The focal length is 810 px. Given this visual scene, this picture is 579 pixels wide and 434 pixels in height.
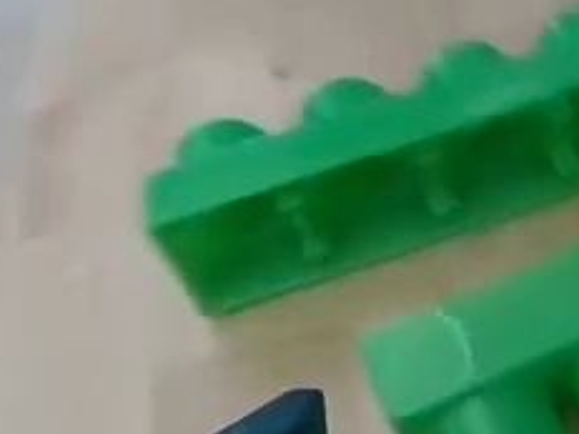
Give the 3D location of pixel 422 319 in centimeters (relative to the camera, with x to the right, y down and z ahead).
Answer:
(2.5, 1.9, 14.9)

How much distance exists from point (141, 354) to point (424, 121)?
8.8cm

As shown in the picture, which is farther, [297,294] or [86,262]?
[86,262]

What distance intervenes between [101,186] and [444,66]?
0.106 meters

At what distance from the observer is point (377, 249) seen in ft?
0.647

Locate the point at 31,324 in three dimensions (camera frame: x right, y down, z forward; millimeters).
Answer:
(-63, 28, 222)

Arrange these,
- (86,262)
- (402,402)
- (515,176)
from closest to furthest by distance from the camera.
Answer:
1. (402,402)
2. (515,176)
3. (86,262)

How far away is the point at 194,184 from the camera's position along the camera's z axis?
0.189 m

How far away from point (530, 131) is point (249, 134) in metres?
0.067

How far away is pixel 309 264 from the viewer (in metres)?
0.197

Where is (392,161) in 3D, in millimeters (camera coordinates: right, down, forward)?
(23, -12, 181)

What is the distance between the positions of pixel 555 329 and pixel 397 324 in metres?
0.029

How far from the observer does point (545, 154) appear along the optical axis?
0.604 ft

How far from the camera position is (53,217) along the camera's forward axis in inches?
9.63

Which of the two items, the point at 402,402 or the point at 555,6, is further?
the point at 555,6

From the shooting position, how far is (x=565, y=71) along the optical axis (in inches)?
6.93

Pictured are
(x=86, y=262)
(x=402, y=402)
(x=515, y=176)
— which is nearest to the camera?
(x=402, y=402)

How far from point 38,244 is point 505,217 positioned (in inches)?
5.00

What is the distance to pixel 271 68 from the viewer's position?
0.257 metres

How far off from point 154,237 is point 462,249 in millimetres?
70

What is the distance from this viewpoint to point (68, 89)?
0.920ft

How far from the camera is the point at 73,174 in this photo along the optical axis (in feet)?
0.832
